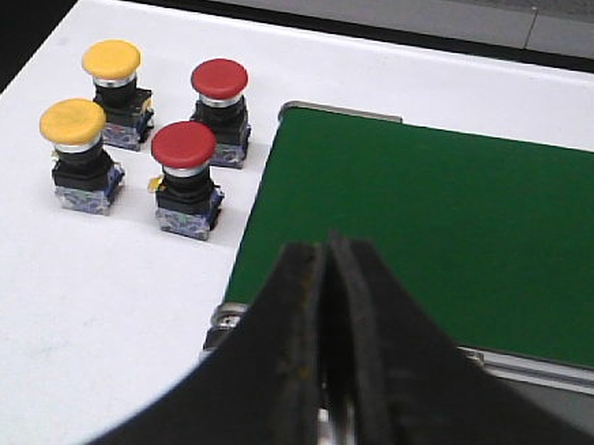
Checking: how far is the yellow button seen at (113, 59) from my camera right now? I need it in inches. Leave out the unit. 17.8
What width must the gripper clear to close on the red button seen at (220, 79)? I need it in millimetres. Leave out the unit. 37
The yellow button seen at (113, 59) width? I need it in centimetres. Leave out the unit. 3.6
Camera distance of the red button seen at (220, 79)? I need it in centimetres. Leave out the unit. 44.4
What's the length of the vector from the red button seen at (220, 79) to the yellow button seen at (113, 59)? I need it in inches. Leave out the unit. 2.9
